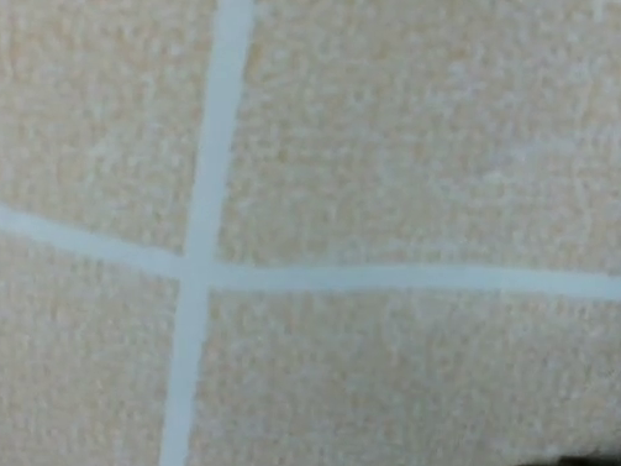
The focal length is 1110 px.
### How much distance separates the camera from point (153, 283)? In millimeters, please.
I'd estimate 90mm.

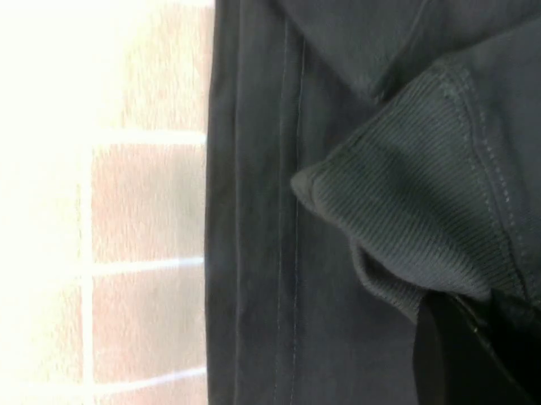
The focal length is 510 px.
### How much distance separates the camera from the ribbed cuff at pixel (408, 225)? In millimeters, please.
I'd estimate 113mm.

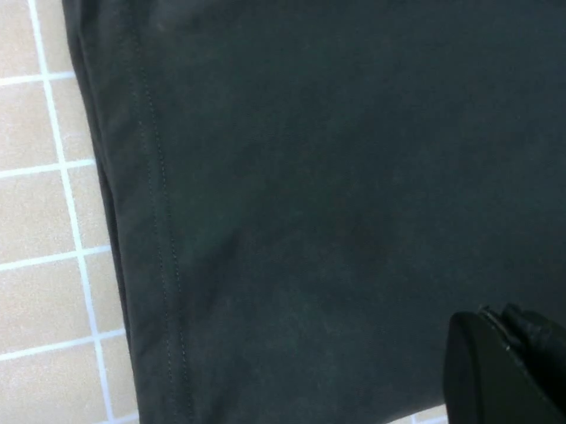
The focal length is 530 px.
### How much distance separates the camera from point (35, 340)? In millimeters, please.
I'd estimate 238mm.

